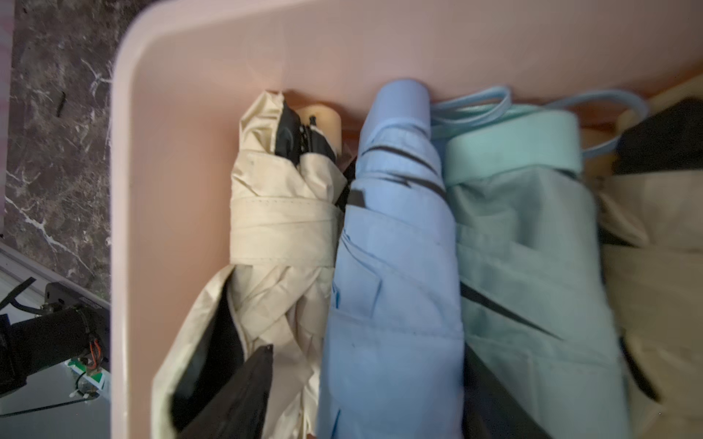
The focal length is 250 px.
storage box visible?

Yes

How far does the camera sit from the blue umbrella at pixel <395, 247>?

I'd estimate 85 mm.

